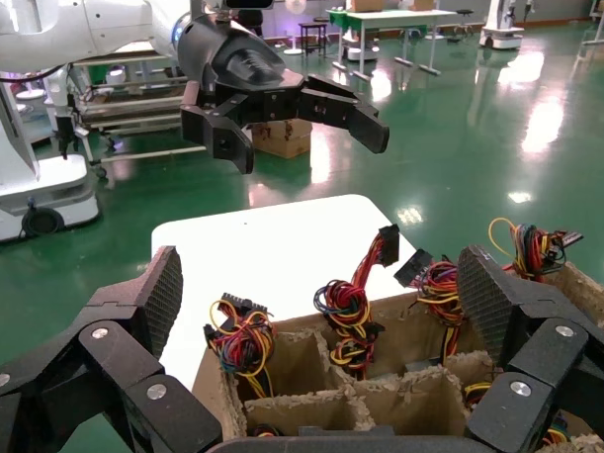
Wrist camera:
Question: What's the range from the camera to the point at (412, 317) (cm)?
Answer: Around 45 centimeters.

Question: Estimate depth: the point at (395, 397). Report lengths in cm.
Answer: Around 38 centimeters.

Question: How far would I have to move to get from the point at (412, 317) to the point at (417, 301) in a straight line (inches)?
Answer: Around 1 inch.

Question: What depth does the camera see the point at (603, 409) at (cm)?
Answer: Around 9 centimeters.

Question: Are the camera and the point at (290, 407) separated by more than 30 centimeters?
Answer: Yep.

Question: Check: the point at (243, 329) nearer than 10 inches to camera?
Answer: Nope.

